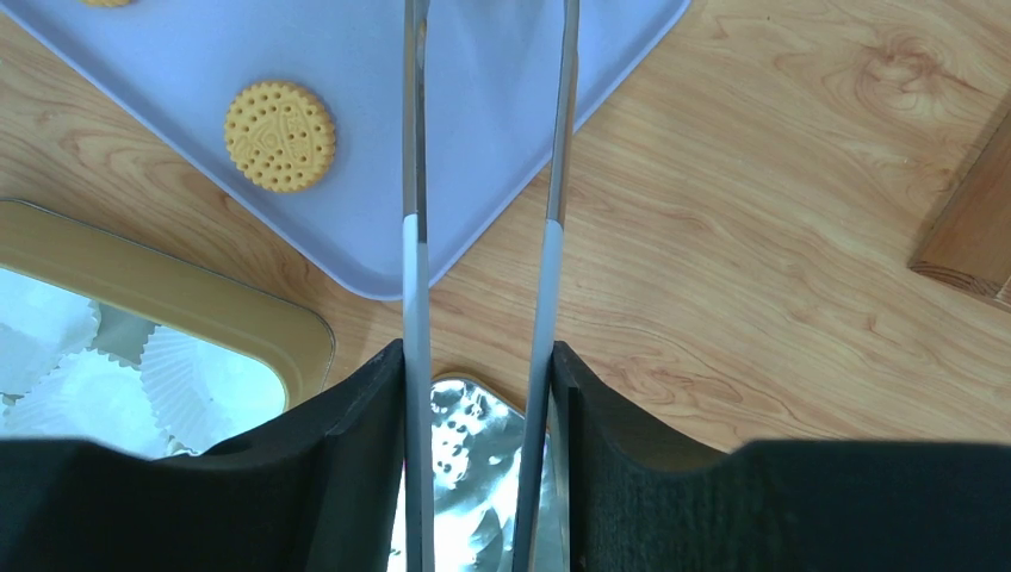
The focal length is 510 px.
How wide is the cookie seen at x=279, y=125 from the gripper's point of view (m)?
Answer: Somewhere near 0.048 m.
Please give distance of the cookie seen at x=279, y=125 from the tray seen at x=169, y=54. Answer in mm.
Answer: I'd say 59 mm.
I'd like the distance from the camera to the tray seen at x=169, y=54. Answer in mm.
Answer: Close to 226 mm.
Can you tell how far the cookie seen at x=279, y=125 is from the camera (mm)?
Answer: That's 225 mm.
